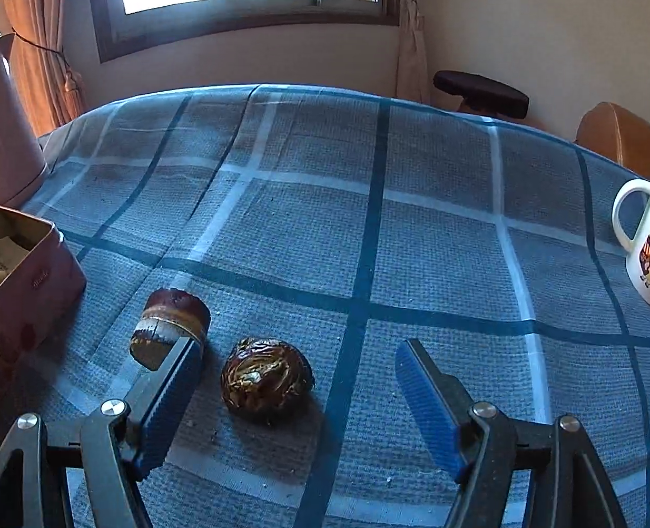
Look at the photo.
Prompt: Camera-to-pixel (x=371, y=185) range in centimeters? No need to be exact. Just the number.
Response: 24

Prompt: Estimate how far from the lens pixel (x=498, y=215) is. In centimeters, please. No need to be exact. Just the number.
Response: 23

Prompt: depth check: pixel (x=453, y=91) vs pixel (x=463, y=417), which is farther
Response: pixel (x=453, y=91)

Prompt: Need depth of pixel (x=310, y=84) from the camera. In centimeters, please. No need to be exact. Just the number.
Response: 147

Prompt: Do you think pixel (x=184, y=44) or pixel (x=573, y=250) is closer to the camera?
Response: pixel (x=573, y=250)

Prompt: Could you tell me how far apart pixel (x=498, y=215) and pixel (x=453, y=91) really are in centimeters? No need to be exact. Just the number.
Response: 173

